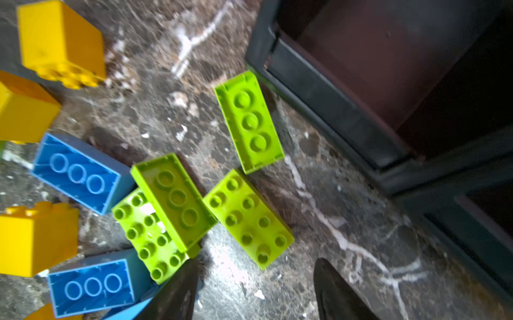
Question: The yellow lego at 61,43 is the target. How far do I shift sideways and vertically to align? In inches, please. A rough figure will do.
Answer: Left: 5 inches and up: 4 inches

Question: Please say distance from gripper finger tip until the lime green brick at 161,177. In inches, please. A rough figure will do.
Answer: Around 3 inches

Question: Determine the axial distance between the fingertips and the yellow lego at 61,43. In inches, please. A rough figure will do.
Answer: Around 3 inches

